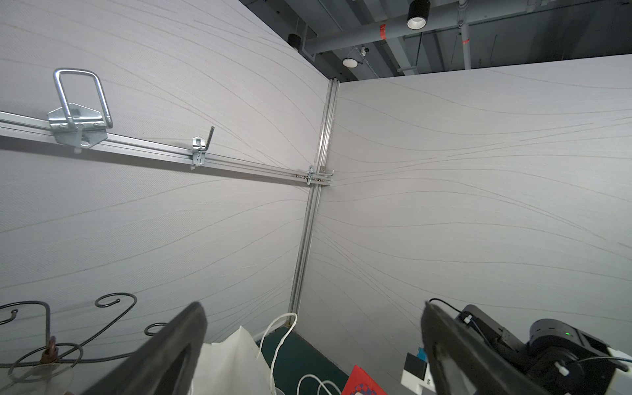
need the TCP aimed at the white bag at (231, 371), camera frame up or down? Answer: down
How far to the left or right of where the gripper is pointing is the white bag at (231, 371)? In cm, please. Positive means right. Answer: -14.8
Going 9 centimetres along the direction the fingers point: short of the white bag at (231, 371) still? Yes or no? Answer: yes
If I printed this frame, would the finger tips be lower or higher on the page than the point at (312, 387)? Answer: higher
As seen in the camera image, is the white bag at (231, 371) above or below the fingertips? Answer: below
